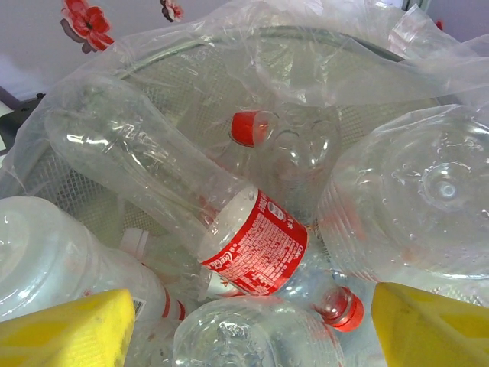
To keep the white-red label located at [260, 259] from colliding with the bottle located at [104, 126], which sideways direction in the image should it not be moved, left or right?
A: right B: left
B

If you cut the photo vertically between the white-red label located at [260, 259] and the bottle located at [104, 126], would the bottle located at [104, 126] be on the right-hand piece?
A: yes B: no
B

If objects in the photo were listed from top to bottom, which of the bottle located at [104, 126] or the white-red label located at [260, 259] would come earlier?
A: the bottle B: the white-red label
A

